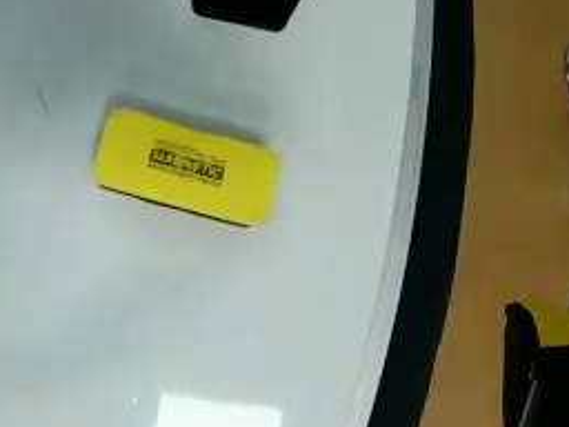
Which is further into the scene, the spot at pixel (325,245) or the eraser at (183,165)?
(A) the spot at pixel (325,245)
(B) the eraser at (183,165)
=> (A) the spot at pixel (325,245)
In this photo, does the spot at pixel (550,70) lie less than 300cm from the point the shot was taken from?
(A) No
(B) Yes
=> (B) Yes
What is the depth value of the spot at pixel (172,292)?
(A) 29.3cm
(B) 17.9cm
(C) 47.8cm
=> (A) 29.3cm
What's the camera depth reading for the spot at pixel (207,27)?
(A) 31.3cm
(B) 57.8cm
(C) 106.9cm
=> (A) 31.3cm
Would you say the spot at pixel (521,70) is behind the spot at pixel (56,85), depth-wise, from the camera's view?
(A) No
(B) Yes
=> (B) Yes
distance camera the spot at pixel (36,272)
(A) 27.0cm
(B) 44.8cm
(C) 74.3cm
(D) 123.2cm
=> (A) 27.0cm
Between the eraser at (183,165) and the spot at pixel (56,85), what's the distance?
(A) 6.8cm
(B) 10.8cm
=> (B) 10.8cm
